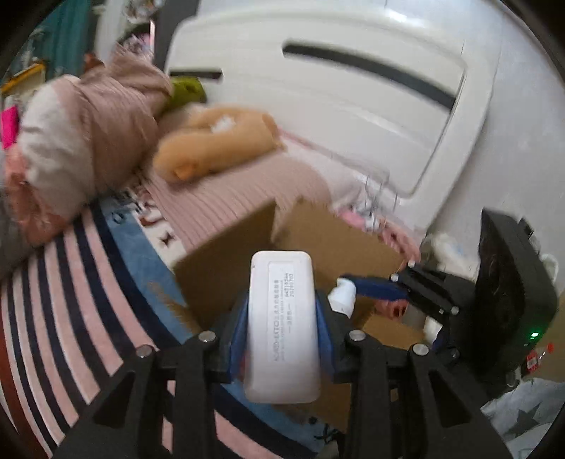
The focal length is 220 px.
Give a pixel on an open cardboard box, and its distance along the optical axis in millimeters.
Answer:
(230, 261), 207 millimeters

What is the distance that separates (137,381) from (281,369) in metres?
0.06

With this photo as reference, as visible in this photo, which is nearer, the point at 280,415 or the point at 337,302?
the point at 337,302

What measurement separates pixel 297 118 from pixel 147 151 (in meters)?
0.45

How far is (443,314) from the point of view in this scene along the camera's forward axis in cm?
12.9

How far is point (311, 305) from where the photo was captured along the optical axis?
10.1 centimetres

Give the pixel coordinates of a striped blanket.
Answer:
(81, 275)

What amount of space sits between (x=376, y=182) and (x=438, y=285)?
44.2 cm

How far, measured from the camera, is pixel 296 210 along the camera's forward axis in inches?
10.09

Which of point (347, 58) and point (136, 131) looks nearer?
point (136, 131)

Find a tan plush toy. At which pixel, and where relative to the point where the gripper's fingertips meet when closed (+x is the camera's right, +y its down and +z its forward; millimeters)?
(215, 141), offset (-134, -232, 264)

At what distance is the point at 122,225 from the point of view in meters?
0.39

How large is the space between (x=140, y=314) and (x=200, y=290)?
18.2cm

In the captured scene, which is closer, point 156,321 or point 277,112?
point 156,321

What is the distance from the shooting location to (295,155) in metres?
0.48

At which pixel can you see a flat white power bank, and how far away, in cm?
(281, 325), 9.5 cm

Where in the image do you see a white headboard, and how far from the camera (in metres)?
(353, 106), 0.476 metres

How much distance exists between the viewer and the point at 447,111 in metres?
0.33

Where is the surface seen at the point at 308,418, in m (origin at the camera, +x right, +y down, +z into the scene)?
(0.036, 0.240, 0.214)

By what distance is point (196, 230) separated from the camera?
0.35 meters

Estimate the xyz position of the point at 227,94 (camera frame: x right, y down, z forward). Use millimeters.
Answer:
(-211, -565, 693)

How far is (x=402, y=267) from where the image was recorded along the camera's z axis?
21.4 cm
